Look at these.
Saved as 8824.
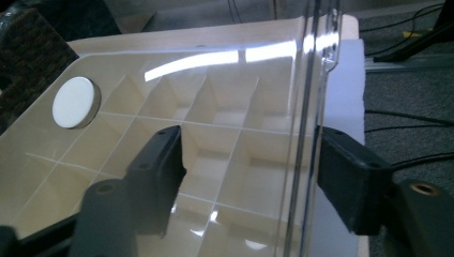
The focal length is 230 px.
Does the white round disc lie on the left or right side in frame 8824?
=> Left.
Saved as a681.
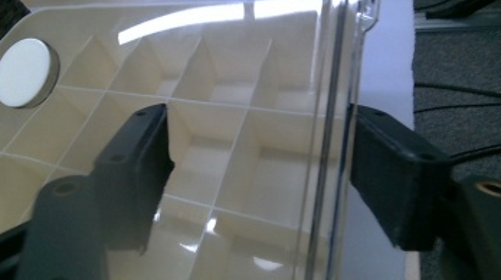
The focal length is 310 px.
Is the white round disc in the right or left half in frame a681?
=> Left.
